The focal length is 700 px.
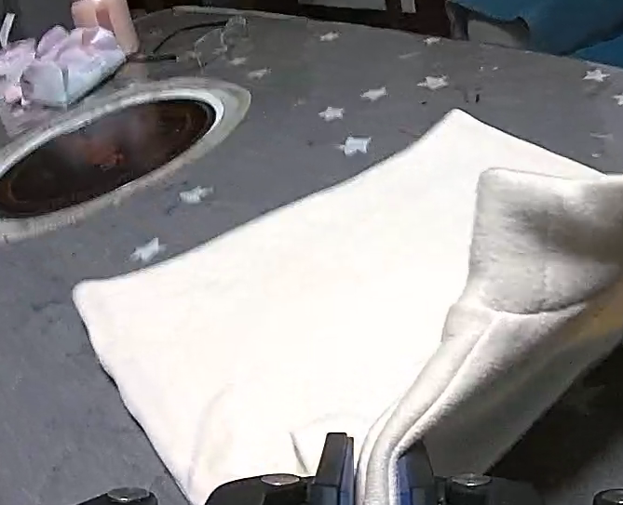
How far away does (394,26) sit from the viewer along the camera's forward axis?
9.510 ft

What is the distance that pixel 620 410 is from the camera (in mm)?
235

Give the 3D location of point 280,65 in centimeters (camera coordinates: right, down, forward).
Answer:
(-3.8, -21.7, 78.6)

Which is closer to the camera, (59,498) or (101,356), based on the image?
(59,498)

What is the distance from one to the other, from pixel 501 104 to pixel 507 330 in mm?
384

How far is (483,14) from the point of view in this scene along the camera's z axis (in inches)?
54.16

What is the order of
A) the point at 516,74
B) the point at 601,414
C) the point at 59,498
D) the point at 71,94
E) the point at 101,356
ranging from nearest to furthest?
the point at 601,414 < the point at 59,498 < the point at 101,356 < the point at 516,74 < the point at 71,94

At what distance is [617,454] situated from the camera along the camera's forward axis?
0.718ft

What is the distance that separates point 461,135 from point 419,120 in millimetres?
97

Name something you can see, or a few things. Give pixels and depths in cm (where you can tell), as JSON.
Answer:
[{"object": "tissue pack", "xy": [52, 74]}, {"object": "round inset cooktop", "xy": [104, 167]}, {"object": "pink bottle", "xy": [101, 4], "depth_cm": 83.7}, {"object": "cream garment", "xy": [293, 297]}]

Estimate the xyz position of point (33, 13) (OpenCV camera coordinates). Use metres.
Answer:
(-1.837, -1.562, 4.081)

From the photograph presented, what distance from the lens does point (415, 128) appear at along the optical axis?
1.718ft

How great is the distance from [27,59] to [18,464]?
0.769m

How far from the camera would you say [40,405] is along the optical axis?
0.361 m

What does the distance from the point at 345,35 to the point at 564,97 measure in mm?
392

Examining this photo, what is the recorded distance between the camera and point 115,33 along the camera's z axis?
0.855 metres

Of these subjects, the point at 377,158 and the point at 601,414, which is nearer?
the point at 601,414

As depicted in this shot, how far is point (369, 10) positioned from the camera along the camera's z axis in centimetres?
297.9
